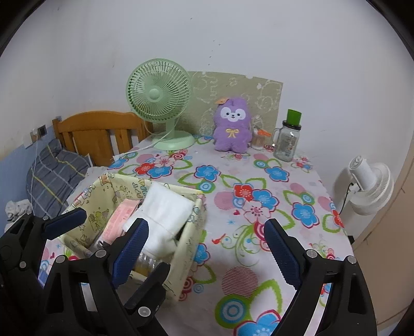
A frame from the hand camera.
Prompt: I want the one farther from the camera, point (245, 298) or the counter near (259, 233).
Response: counter near (259, 233)

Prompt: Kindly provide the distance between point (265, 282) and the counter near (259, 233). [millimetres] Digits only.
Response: 108

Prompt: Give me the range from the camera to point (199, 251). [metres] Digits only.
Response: 0.261

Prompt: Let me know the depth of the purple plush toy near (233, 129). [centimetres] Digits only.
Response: 54.7

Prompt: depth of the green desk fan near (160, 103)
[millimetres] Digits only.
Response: 443

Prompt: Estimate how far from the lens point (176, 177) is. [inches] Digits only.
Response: 17.3

